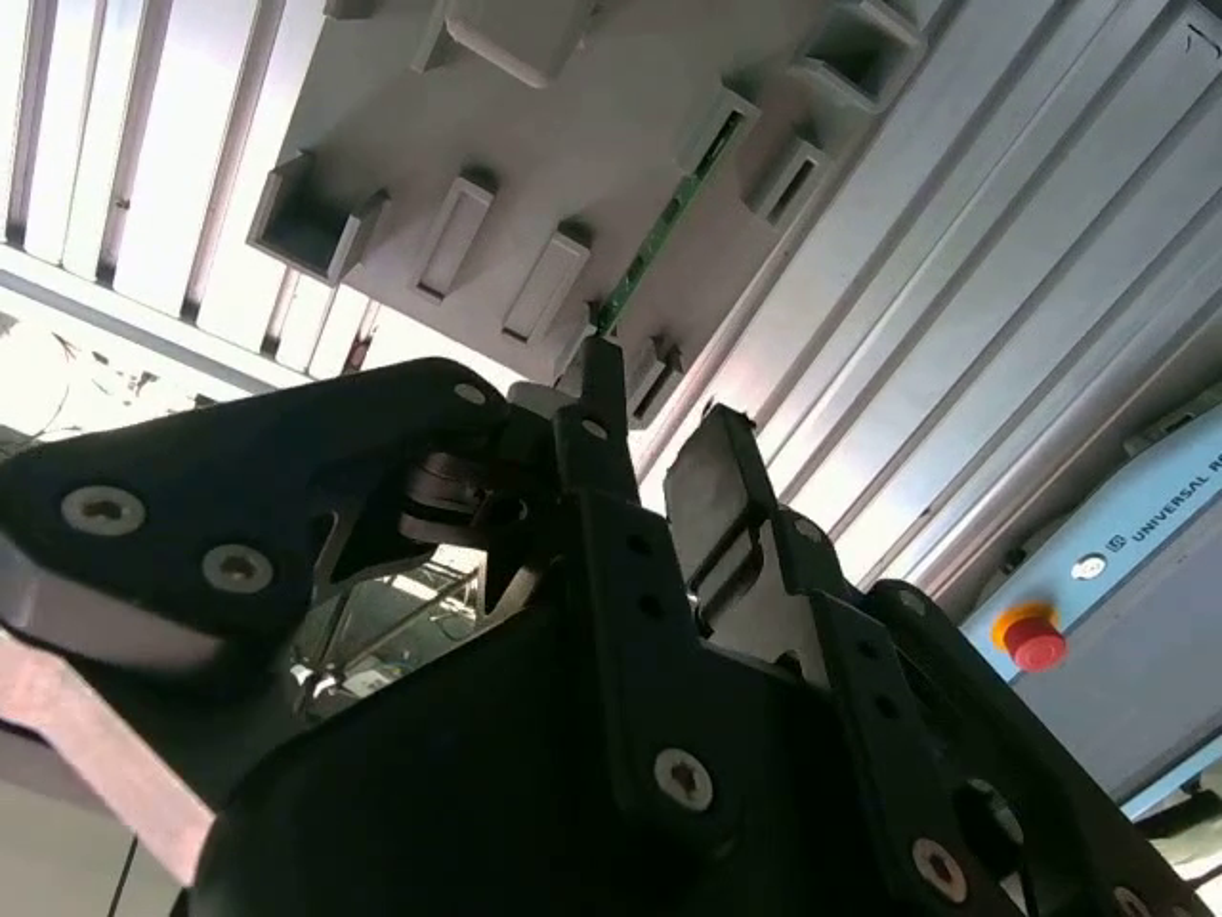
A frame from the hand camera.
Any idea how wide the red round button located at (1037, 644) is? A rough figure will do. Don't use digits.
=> three centimetres
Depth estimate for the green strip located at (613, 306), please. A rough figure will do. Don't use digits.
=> thirty-five centimetres
